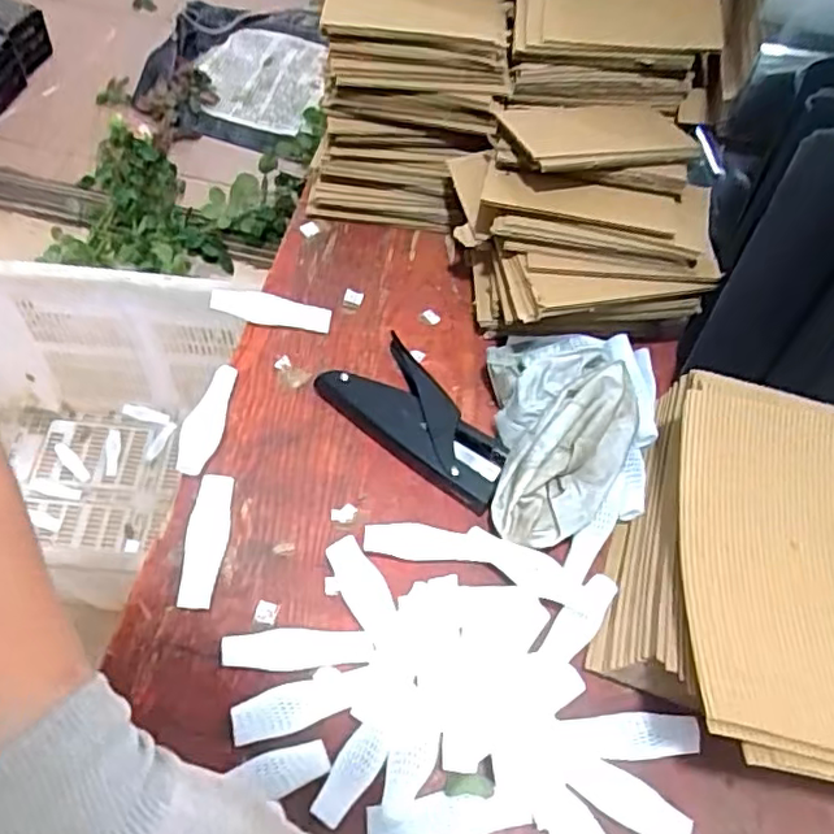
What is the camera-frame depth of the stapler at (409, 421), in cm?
52.4
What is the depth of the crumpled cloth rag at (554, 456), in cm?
50.2
